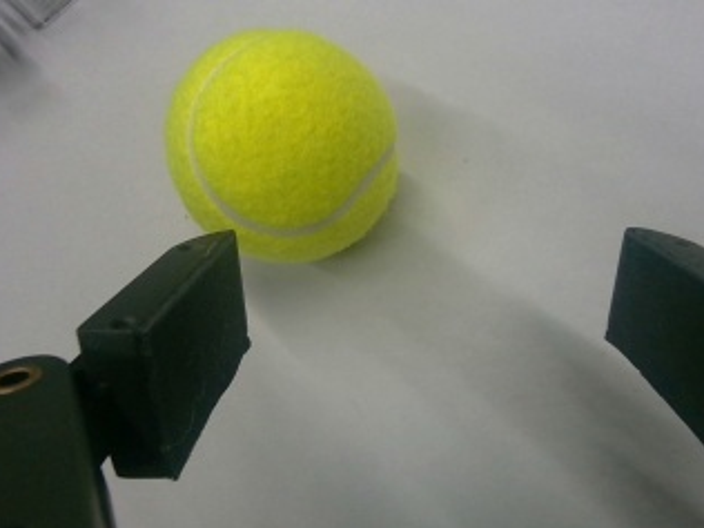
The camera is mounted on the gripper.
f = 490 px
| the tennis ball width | 0.06 m |
